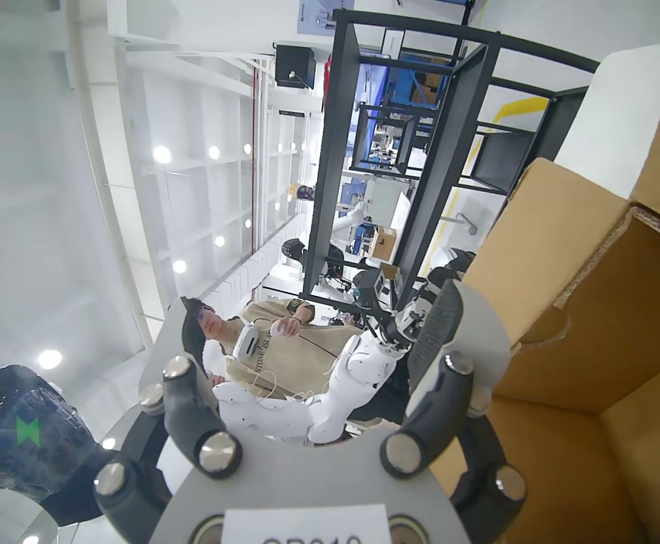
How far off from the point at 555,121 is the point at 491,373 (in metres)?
1.14

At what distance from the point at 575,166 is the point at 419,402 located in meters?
0.57

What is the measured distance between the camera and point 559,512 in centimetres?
18.6

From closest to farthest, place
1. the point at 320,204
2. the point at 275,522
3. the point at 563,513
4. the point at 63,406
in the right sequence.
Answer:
1. the point at 275,522
2. the point at 563,513
3. the point at 63,406
4. the point at 320,204

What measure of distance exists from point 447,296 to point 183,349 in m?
0.10

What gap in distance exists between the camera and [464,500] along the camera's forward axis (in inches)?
2.65

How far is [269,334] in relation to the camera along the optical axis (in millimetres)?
1026

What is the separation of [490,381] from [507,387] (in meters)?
0.24

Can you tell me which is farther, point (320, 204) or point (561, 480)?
point (320, 204)

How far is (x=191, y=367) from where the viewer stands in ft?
0.26

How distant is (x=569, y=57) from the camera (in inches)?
18.25

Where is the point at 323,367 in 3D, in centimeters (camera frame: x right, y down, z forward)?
(0.2, 34.7, 91.2)

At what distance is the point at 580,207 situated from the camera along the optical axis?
174 mm

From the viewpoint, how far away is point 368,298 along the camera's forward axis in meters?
0.45

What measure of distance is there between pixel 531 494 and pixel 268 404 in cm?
53.3

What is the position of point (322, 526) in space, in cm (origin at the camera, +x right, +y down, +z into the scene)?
(0.0, 4.8, 4.5)

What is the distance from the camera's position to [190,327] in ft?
0.32

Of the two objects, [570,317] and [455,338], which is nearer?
[455,338]

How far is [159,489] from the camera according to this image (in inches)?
2.55

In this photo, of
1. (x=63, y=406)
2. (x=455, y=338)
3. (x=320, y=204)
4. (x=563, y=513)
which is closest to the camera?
(x=455, y=338)

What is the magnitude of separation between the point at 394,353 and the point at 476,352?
0.43 meters

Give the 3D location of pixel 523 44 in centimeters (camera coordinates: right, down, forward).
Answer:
(43.7, -49.8, 46.8)

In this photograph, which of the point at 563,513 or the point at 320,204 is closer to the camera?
the point at 563,513
